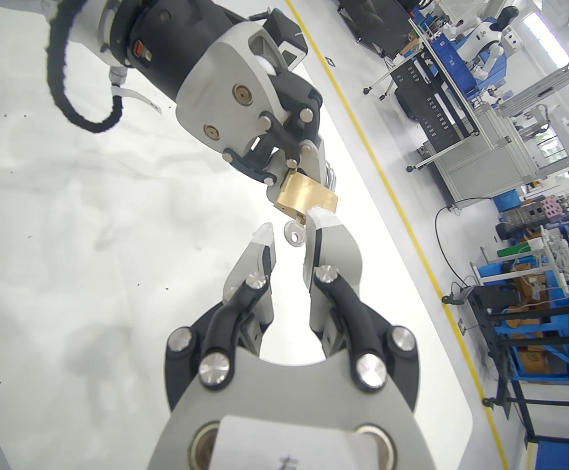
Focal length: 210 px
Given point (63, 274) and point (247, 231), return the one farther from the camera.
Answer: point (247, 231)
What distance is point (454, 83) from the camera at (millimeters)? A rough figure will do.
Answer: 1945 mm
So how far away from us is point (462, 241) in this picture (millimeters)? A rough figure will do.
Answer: 2581 mm
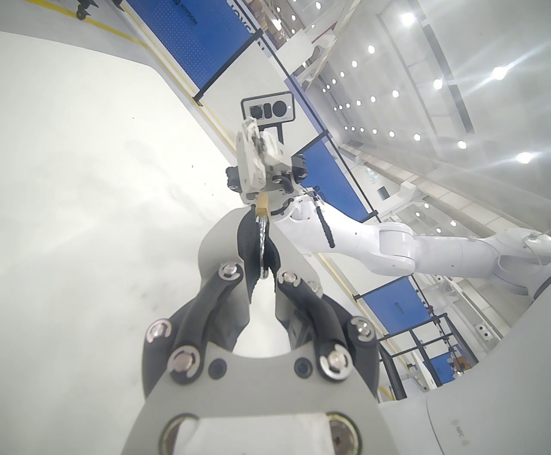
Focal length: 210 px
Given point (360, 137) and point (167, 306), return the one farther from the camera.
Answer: point (360, 137)
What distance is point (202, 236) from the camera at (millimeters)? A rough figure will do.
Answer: 346 mm
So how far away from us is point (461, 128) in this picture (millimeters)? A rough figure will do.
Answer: 4022 mm
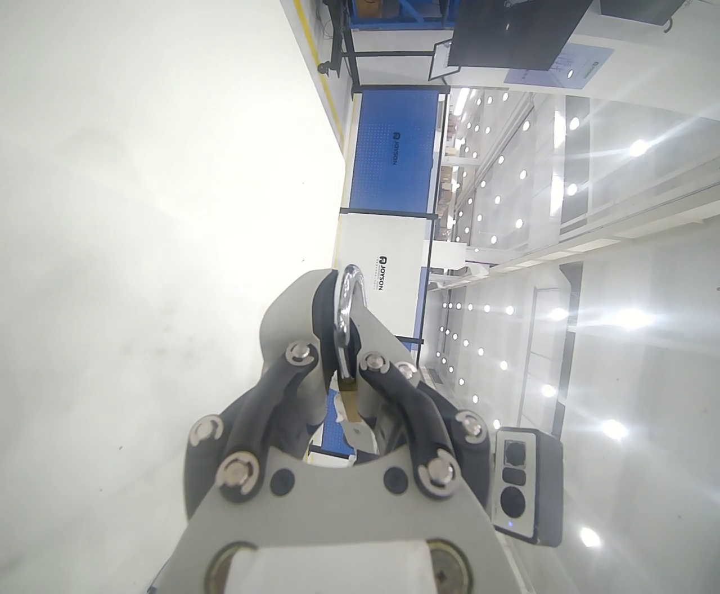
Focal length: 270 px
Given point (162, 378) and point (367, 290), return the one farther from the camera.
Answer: point (367, 290)
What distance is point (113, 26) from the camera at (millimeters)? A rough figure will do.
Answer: 132 mm
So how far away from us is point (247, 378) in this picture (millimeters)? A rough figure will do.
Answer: 351 mm
